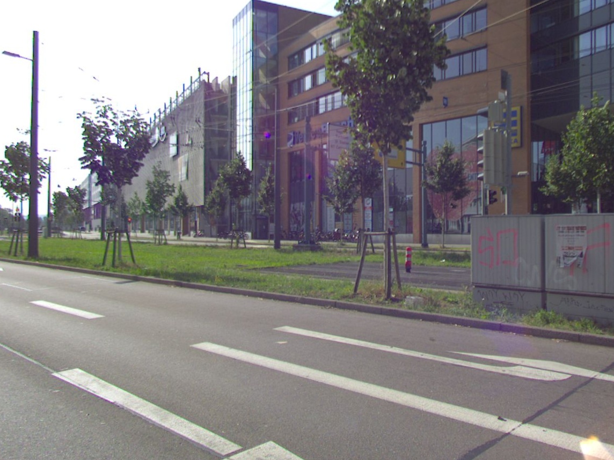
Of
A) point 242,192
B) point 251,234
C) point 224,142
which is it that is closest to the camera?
point 242,192

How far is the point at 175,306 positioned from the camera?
994 cm

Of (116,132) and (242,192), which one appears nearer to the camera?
(116,132)

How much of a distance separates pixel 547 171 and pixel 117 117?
2300cm

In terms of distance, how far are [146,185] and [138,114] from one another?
2690 cm

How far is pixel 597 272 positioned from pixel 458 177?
101 ft

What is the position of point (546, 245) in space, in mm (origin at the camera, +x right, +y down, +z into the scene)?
(3433, 219, 7447)

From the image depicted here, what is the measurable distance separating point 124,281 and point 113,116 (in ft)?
19.4

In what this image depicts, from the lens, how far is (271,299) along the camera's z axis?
10.2 m

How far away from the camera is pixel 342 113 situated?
55307 mm

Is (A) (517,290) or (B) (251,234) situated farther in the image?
(B) (251,234)

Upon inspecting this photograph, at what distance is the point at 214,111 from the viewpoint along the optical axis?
8035cm

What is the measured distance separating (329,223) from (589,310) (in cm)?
5096

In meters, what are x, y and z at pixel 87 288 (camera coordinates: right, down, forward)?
(-5.17, 1.35, 13.23)

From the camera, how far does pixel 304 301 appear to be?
9533mm

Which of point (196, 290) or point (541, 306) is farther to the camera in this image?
point (196, 290)

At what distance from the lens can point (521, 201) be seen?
3916cm

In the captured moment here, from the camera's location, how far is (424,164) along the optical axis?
38.3m

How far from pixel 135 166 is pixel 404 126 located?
11.0 metres

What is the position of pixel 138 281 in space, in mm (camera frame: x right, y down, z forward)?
(-4302, 1287, 14205)

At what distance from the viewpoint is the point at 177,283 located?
505 inches

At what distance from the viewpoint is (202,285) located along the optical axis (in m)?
12.4

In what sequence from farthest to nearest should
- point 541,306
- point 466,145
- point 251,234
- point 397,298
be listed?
point 251,234, point 466,145, point 397,298, point 541,306
